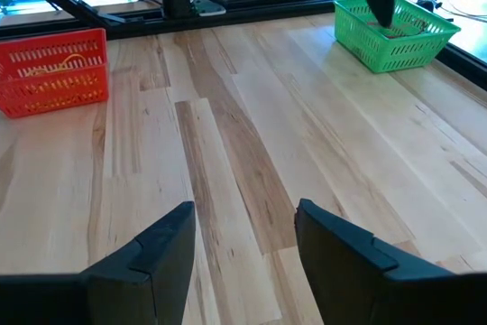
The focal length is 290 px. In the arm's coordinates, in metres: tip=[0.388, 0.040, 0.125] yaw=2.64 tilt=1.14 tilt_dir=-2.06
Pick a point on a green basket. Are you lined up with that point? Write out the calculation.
Green basket: at (369, 35)
Going straight down, the gripper lands at: (244, 324)
Offset right in the picture ~ 0.196 m
Offset up in the picture ~ 0.352 m
Picture right, in the arm's axes = (cos(yaw), sin(yaw)) = (cos(2.64), sin(2.64)) = (-0.877, 0.481)
Picture up, in the arm's axes = (-sin(yaw), cos(yaw)) = (-0.481, -0.877)
Move = offset right * picture right + offset up * picture up = 0.196 * (-0.877, 0.481) + 0.352 * (-0.481, -0.877) = (-0.341, -0.214) m
Goal = tip + move = (0.388, 0.040) + (-0.341, -0.214) = (0.047, -0.174) m
Length of the move = sqrt((-0.341)**2 + (-0.214)**2) = 0.403 m
Lined up (within 0.02 m)? 0.403 >= 0.02, so no
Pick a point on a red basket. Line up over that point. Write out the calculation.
Red basket: at (40, 75)
Going straight down, the gripper lands at: (244, 324)
Offset right in the picture ~ -0.223 m
Offset up in the picture ~ 0.246 m
Picture right, in the arm's axes = (cos(yaw), sin(yaw)) = (cos(2.64), sin(2.64)) = (-0.877, 0.481)
Picture up, in the arm's axes = (-sin(yaw), cos(yaw)) = (-0.481, -0.877)
Move = offset right * picture right + offset up * picture up = -0.223 * (-0.877, 0.481) + 0.246 * (-0.481, -0.877) = (0.077, -0.323) m
Goal = tip + move = (0.388, 0.040) + (0.077, -0.323) = (0.465, -0.283) m
Length of the move = sqrt(0.077**2 + (-0.323)**2) = 0.332 m
Already lined up (within 0.02 m)? 0.332 >= 0.02, so no
